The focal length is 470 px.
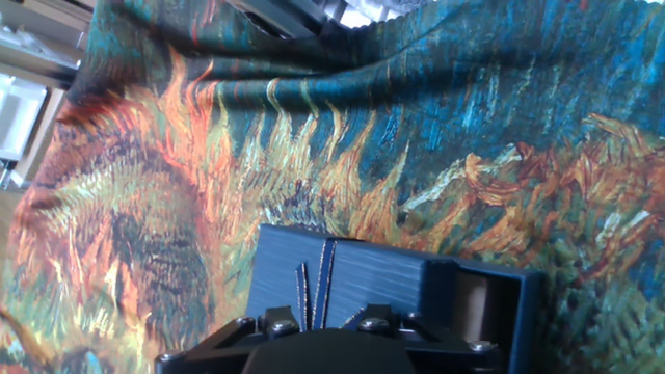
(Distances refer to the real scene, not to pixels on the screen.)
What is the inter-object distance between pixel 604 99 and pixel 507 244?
0.11 m

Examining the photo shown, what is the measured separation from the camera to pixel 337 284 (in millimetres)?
292

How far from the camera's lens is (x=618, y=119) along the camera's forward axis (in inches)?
11.92

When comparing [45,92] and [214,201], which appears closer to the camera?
[214,201]

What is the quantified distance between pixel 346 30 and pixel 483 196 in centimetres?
16.7

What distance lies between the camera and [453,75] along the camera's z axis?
339 mm

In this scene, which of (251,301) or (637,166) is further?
(251,301)

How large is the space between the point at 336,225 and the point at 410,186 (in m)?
0.07

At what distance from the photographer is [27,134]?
1442mm

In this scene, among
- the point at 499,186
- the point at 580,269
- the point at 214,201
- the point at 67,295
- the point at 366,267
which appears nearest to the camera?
the point at 366,267

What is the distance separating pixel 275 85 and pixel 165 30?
13.7 centimetres

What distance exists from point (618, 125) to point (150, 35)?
0.42 metres

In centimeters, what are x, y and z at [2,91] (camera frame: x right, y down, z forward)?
(-94.7, -25.8, 133.6)

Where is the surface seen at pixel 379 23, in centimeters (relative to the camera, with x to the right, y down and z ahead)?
(3.5, -12.9, 38.1)

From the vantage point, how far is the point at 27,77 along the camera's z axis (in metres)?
0.50

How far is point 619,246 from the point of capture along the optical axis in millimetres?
295

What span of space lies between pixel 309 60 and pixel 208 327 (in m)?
0.27

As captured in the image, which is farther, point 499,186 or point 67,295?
point 67,295

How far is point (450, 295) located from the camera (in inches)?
10.46

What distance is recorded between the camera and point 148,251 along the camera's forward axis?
499 mm

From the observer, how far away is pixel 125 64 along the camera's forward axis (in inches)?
19.57

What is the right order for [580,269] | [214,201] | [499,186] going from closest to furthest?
[580,269] < [499,186] < [214,201]

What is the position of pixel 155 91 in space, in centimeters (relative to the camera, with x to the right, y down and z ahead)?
(-19.8, -9.9, 51.7)
